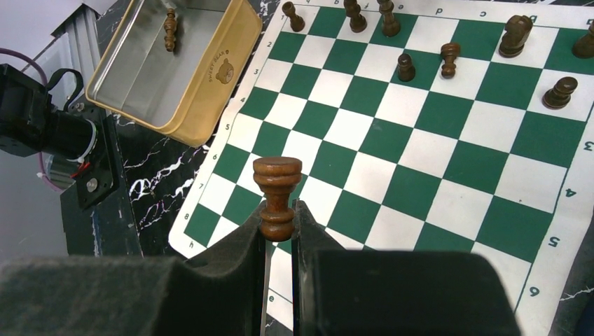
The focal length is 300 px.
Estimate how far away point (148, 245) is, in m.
0.355
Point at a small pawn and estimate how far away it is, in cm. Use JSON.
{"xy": [557, 96], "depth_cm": 21.6}
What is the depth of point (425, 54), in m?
0.278
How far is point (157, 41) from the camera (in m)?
0.444
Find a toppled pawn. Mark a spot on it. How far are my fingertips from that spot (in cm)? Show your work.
Where the fingertips would meet: pixel (281, 207), depth ≈ 14.9 cm
Toppled pawn: pixel (450, 48), depth ≈ 25.6 cm
Forward = object depth - fingertip depth = 25.6 - 14.9 = 10.7 cm
Right of the fingertips ≈ 13.8 cm
Down from the fingertips ≈ -12.2 cm
Distance = sqrt(forward^2 + right^2 + down^2) = sqrt(10.7^2 + 13.8^2 + (-12.2)^2) = 21.3 cm
